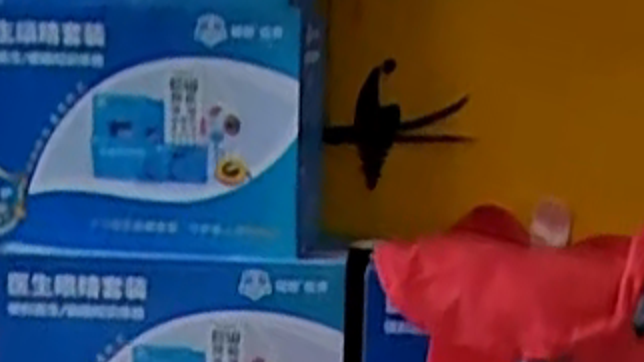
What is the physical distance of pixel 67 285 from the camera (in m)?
1.44

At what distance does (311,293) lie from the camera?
54.69 inches

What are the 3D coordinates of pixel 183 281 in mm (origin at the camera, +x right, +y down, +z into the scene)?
(-177, 128, 1434)

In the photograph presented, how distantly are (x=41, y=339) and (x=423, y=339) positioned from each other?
0.49 metres

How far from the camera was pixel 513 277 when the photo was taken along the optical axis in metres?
1.30

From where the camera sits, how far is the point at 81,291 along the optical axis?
4.707 ft

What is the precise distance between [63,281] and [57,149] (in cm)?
16.8

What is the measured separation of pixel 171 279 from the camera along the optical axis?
1435mm

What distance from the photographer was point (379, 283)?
137.2 centimetres

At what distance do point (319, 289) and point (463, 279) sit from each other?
0.19 meters

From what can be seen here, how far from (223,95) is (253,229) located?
0.564ft

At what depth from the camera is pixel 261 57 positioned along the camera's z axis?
1.39 meters

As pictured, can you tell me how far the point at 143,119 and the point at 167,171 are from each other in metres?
0.07

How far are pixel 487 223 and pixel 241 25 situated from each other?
48.4 cm

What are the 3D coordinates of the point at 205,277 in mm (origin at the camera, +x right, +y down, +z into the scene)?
(-149, 123, 1431)

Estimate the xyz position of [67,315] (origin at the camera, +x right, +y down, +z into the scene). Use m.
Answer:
(-0.325, 0.171, 1.443)

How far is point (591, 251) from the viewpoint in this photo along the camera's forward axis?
4.535ft

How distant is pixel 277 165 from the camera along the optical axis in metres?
1.39
